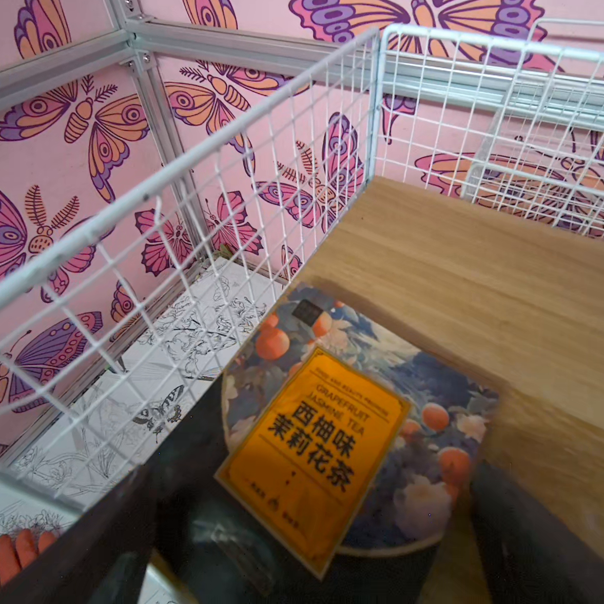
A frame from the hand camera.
How far does the orange-label tea bag at [325, 430] lie from the point of view of this shot in centimetres?
about 11 cm
